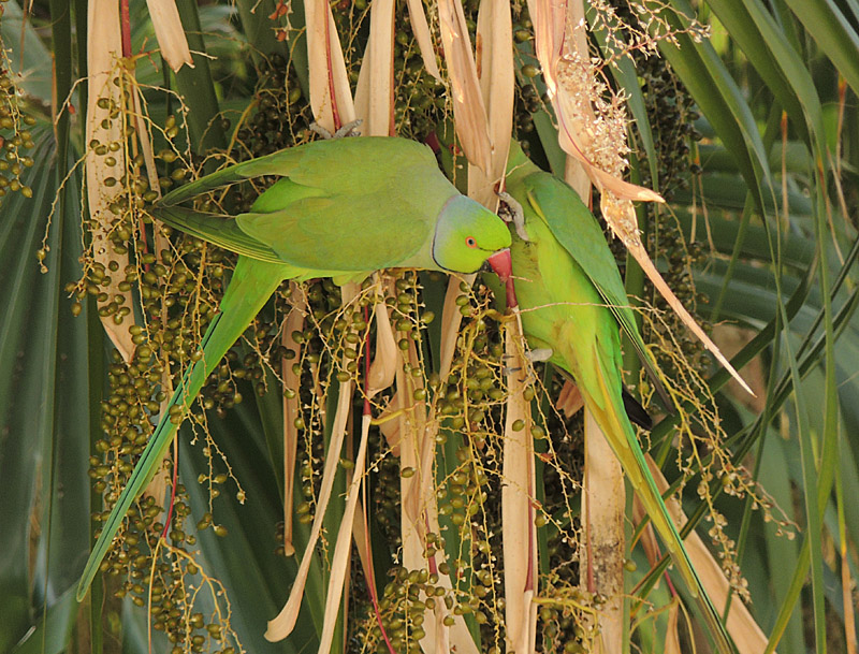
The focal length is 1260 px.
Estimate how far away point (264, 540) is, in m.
0.959
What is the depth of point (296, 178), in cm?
76.0
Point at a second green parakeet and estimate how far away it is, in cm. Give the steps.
Location: (316, 241)
Endpoints: (77, 589), (432, 154)
Apparent size = sqrt((432 - 77)^2 + (589 - 154)^2) = 561 px
Real size ≈ 34.0 cm
Depth = focal length * real size / apparent size = 1260 * 34.0 / 561 = 76.4 cm
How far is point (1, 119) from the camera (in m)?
0.768
